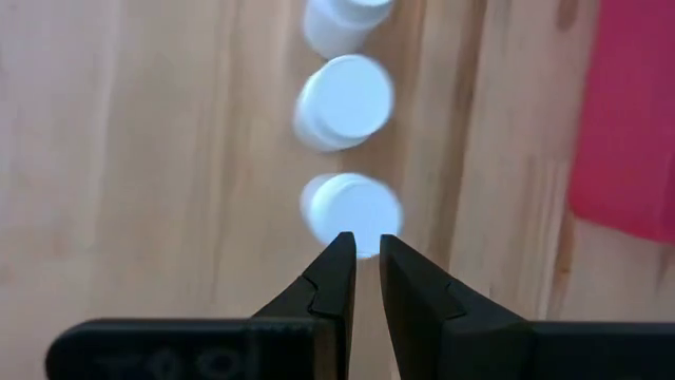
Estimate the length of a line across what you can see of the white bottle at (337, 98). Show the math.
Actual span: about 3.5 cm
Opposite edges: (317, 71), (367, 138)
Apparent span = sqrt((367 - 317)^2 + (138 - 71)^2) = 84 px
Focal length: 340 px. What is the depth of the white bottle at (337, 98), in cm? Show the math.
Distance from the camera = focal length * actual span / apparent span = 340 * 3.5 / 84 = 14.2 cm
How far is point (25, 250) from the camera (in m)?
0.185
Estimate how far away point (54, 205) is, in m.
0.187
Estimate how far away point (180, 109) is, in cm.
19.8
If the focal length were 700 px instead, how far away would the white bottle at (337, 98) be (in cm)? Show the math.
Distance from the camera = focal length * actual span / apparent span = 700 * 3.5 / 84 = 29.2 cm
